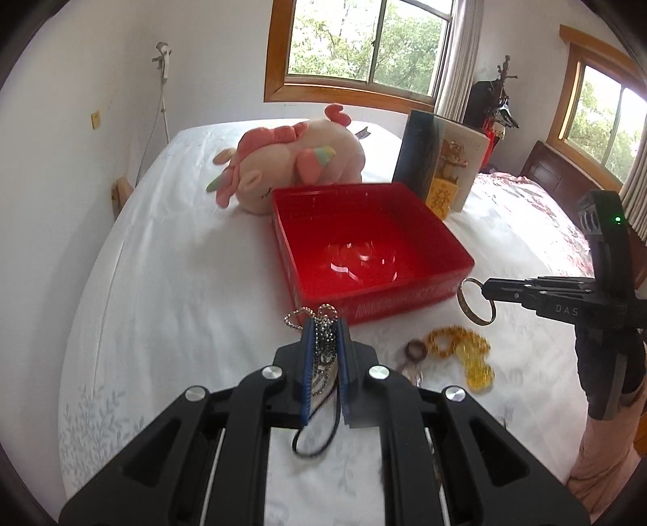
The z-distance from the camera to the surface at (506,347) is 11 inches.
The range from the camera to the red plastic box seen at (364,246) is 16 inches.
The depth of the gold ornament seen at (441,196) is 19 inches.
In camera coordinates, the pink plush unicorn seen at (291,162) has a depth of 15 inches.
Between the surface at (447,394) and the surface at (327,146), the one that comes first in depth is the surface at (447,394).
